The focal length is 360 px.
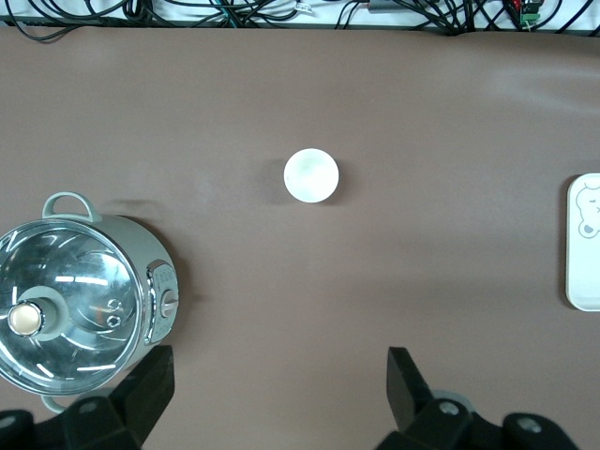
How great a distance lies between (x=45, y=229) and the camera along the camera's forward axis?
0.492 metres

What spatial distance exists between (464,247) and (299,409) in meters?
0.386

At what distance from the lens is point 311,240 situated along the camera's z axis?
60.4cm

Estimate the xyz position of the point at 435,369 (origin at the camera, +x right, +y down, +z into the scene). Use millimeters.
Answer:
(221, 234, 602)

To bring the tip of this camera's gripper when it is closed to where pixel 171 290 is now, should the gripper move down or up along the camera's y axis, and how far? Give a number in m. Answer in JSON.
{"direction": "down", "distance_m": 0.029}

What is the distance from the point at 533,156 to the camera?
585mm

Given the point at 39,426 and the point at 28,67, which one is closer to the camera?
the point at 39,426

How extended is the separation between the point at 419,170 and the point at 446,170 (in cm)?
4.4

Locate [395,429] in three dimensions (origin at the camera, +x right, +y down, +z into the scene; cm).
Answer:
(15.5, 33.8, 60.7)

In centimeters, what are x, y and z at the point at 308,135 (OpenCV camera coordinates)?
(1.0, -15.4, 59.9)

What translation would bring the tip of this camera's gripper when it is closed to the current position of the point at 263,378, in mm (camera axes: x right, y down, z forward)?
(-56, 191, 450)

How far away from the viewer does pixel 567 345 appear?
1.941 feet

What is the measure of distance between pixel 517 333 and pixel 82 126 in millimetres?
810

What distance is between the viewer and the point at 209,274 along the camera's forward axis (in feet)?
2.013

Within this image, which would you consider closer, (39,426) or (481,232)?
(39,426)

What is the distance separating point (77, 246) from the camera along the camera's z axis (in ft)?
1.783

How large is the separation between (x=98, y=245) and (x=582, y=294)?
0.760 metres

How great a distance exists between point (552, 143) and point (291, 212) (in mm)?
439

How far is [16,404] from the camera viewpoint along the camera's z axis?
2.074 feet

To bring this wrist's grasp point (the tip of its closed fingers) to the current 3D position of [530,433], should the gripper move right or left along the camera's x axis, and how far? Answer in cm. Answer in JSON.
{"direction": "right", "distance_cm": 6.8}

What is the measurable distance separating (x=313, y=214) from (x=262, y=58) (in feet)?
0.890

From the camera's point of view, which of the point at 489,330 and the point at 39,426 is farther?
the point at 489,330

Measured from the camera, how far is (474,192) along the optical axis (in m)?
0.591

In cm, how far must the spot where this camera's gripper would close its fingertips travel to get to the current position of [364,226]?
45.5

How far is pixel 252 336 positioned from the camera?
0.613 metres
